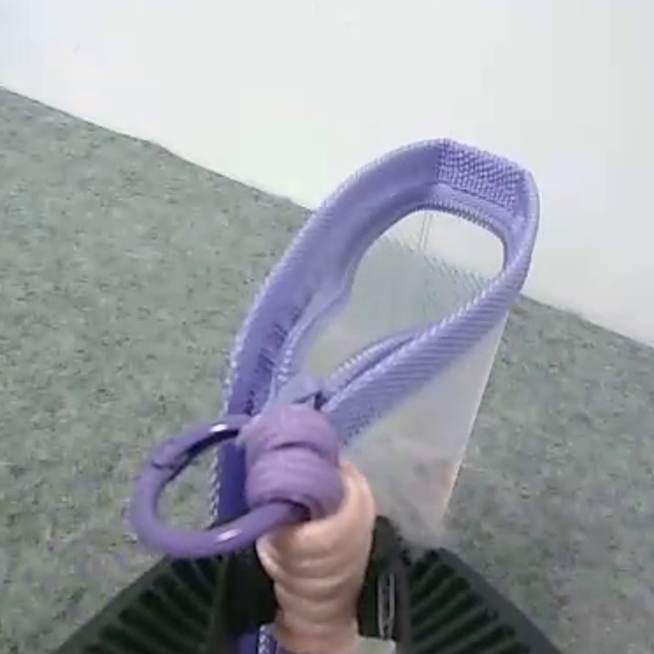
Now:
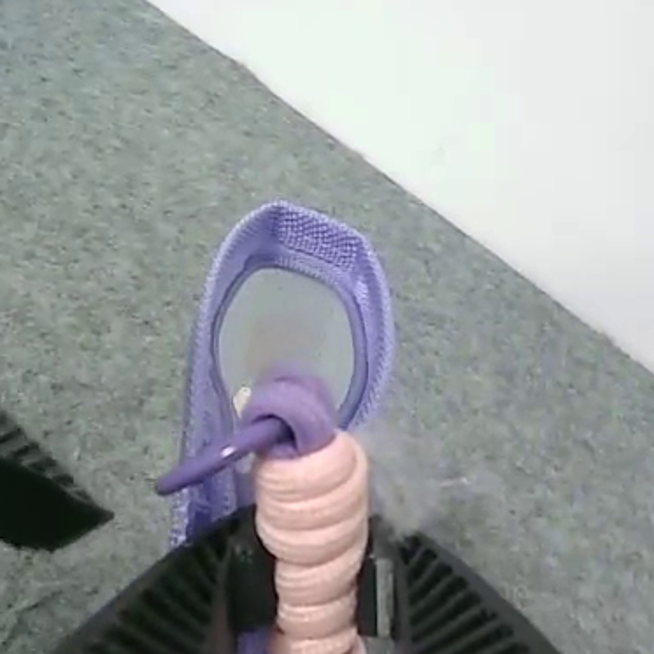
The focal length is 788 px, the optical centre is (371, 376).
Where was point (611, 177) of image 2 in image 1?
[534, 152]
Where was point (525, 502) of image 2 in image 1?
[535, 484]
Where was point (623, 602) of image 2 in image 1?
out of view
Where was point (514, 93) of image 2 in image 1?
[420, 96]
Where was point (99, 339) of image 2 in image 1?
[53, 415]
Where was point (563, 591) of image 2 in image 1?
[599, 563]
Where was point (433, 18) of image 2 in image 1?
[325, 45]
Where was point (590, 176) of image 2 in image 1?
[514, 156]
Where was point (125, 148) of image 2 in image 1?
[50, 235]
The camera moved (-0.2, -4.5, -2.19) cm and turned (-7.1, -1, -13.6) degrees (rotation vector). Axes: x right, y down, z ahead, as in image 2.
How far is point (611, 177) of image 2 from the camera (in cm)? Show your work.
Same point in image 1: (534, 152)
Lens distortion: small
With the camera's turn undone = (534, 152) rotated by (7.1, 1, 13.6) degrees = (618, 91)
Disparity in y = 91 − 177 = -86 px
Pixels from centre = 91 − 376 = -285 px
Depth = (focal length × move down − pixels from centre × move ahead) ÷ disparity = (788 × (-4.5) − (-285) × (-2.19)) ÷ (-86) = (-3546 − 624.15) ÷ (-86) = -4170.15 ÷ (-86) = 48.5 cm
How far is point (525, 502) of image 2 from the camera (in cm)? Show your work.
Same point in image 1: (535, 484)
Lens distortion: small
With the camera's turn undone = (535, 484) rotated by (7.1, 1, 13.6) degrees = (529, 424)
Disparity in y = 424 − 502 = -78 px
Pixels from centre = 424 − 376 = 48 px
Depth = (focal length × move down − pixels from centre × move ahead) ÷ disparity = (788 × (-4.5) − 48 × (-2.19)) ÷ (-78) = (-3546 − (-105.12)) ÷ (-78) = -3440.88 ÷ (-78) = 44.1 cm
